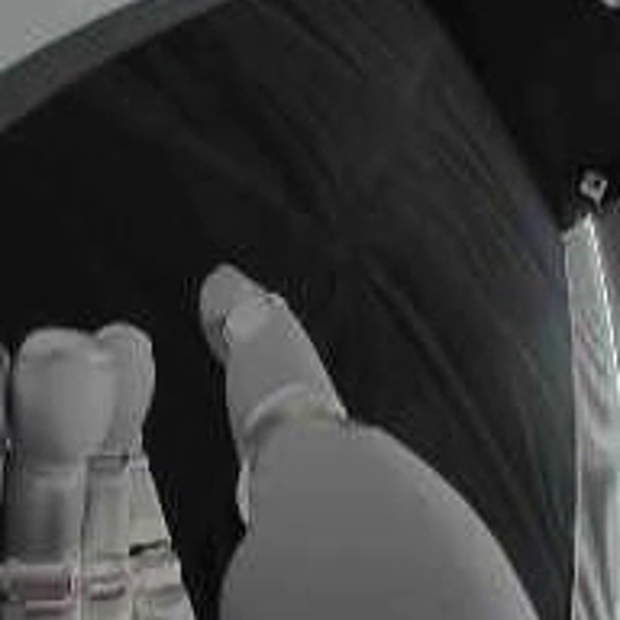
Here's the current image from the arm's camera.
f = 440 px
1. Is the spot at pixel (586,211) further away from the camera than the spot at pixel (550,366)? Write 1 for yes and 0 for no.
1
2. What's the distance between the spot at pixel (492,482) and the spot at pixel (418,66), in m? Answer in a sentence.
The real-world distance between the spot at pixel (492,482) and the spot at pixel (418,66) is approximately 1.37 meters.
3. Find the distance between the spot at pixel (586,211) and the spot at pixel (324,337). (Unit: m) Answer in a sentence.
The direct distance between the spot at pixel (586,211) and the spot at pixel (324,337) works out to 2.53 meters.
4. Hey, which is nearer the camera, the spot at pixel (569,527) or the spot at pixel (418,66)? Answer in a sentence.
Looking at the spot at pixel (569,527) and the spot at pixel (418,66), the camera sits closer to the spot at pixel (569,527).
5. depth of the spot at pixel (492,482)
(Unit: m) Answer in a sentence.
The spot at pixel (492,482) appears at a camera distance of 1.10 meters.
